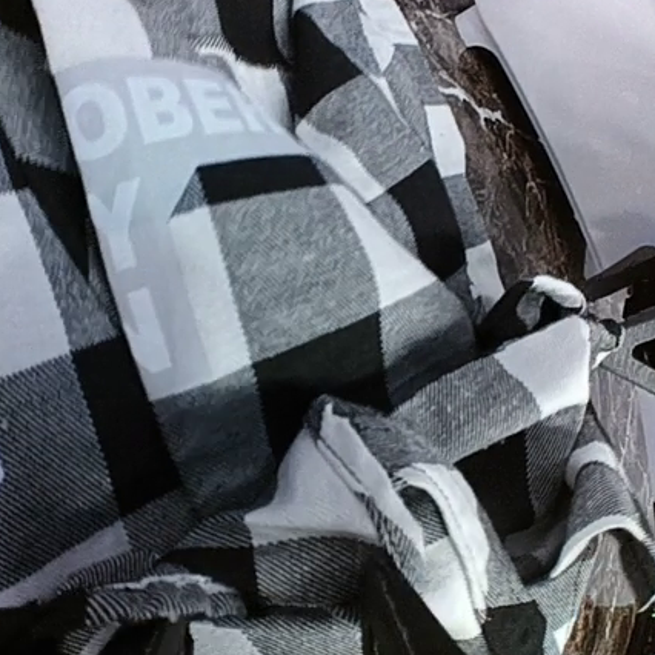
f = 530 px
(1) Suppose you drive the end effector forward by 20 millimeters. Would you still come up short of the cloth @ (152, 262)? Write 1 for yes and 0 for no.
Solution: 1
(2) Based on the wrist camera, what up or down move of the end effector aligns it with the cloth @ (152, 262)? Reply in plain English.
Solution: Estimate: 51 millimeters up.
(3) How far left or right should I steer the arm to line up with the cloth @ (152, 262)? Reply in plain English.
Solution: It's 25 millimeters to the left.
